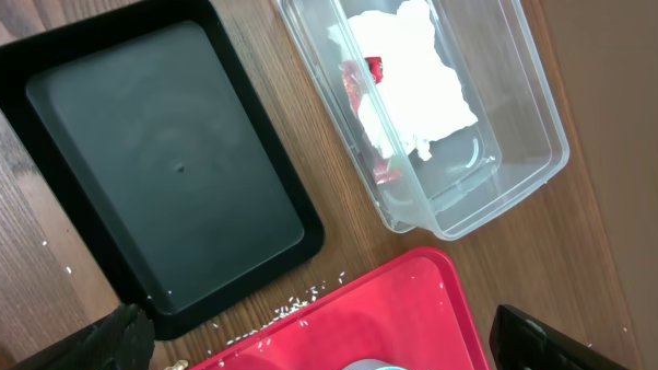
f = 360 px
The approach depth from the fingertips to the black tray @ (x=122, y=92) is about 10.5 in.
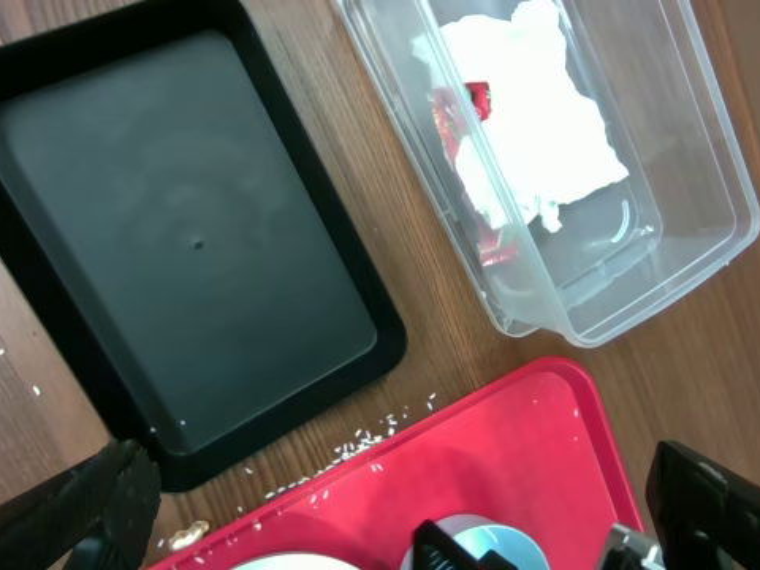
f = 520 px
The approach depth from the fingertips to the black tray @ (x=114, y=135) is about 10.5 in.
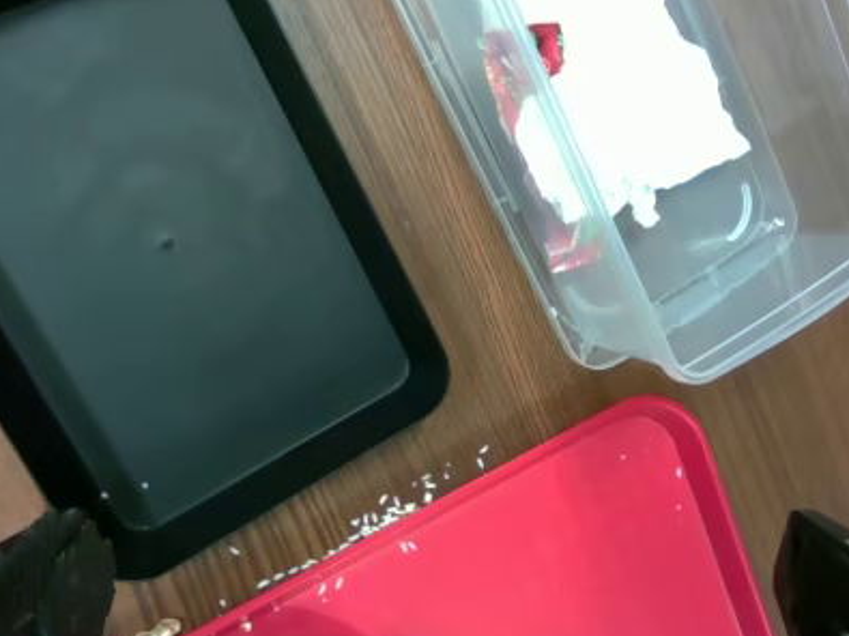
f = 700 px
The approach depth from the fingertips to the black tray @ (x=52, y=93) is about 10.5 in.
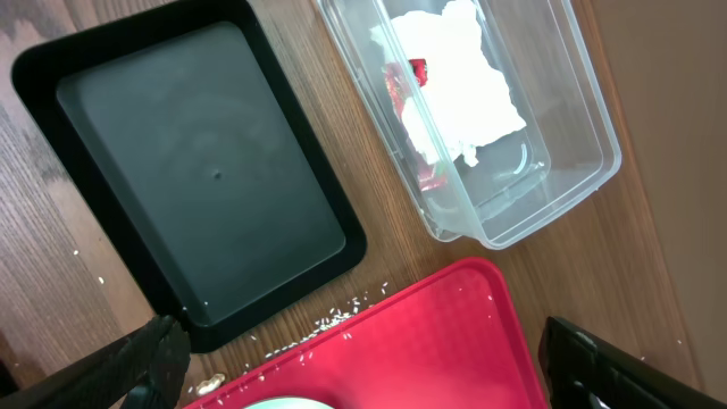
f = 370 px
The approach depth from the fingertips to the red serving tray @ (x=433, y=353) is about 9.1 in.
